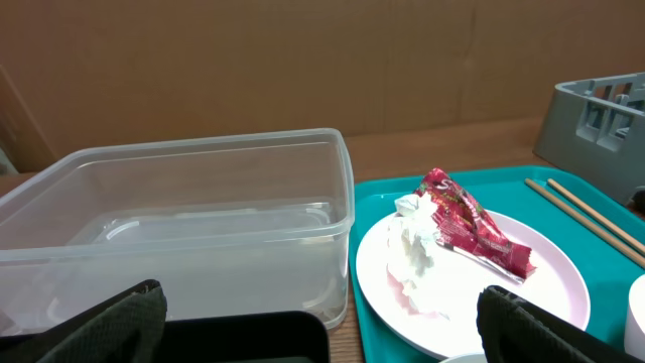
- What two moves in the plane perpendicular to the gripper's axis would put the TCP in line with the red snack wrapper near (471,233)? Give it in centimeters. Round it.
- It's 15 centimeters to the right and 11 centimeters down.
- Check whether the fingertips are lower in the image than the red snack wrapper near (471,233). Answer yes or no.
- Yes.
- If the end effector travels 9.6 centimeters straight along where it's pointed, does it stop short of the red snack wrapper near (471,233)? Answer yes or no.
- Yes
